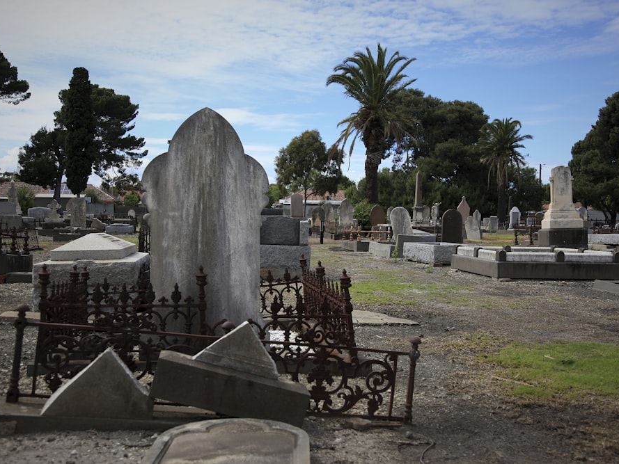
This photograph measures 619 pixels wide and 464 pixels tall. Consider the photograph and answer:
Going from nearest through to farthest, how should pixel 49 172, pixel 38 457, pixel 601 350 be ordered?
pixel 38 457 → pixel 601 350 → pixel 49 172

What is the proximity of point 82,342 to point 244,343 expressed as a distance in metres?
1.25

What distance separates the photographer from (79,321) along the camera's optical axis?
5074 mm

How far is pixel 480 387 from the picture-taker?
195 inches

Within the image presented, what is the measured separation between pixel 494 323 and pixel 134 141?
56402 millimetres

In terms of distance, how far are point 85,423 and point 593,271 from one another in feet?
42.2

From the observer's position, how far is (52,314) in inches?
185

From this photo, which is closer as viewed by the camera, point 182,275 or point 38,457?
point 38,457

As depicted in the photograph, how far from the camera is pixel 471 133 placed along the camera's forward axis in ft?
189

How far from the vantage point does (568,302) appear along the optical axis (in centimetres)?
1014

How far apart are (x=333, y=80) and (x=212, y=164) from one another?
28881 millimetres

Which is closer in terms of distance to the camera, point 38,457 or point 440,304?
point 38,457

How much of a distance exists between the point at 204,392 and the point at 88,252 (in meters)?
4.09

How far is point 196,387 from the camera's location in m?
3.50

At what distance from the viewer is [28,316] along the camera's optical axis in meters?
6.81

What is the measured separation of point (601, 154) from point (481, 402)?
2073 inches

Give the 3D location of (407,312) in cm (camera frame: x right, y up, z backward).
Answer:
(162, -133, -882)

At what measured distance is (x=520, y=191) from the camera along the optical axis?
6080 cm

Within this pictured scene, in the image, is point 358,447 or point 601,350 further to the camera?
point 601,350

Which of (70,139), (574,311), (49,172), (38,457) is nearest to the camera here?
(38,457)

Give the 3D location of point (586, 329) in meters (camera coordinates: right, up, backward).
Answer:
(3.99, -1.40, -7.68)

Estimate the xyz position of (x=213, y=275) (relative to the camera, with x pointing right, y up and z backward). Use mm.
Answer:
(-878, -401, -4921)

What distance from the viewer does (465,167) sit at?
185 feet
